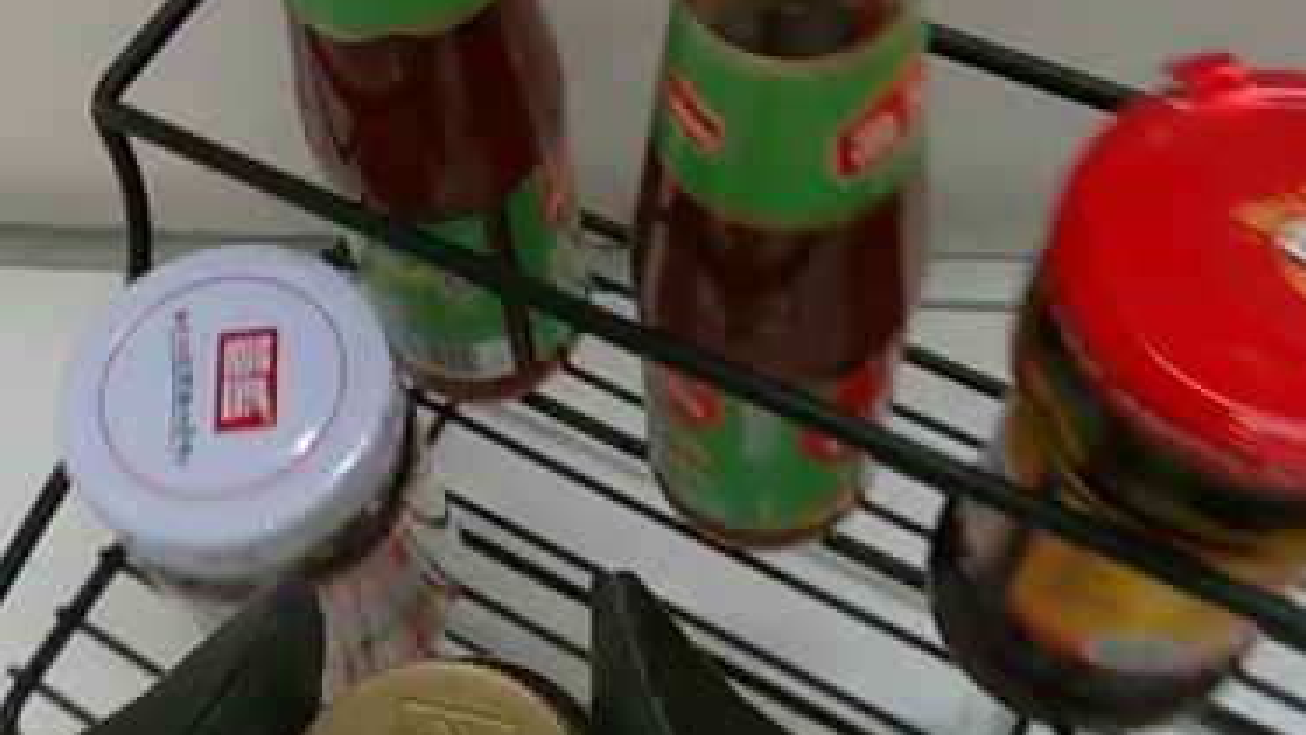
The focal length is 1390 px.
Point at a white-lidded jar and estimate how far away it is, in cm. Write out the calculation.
Pixel: (239, 435)
Endpoints: (114, 528), (412, 416)
Apparent span = sqrt((412 - 114)^2 + (528 - 416)^2) = 318 px
True span ≈ 5.4 cm
Distance = focal length * true span / apparent span = 1390 * 5.4 / 318 = 23.6 cm
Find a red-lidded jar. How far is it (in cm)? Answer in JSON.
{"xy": [1297, 295], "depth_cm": 18.0}
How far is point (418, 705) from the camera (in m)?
0.12
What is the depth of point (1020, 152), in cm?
46.8
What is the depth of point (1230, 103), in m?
0.20
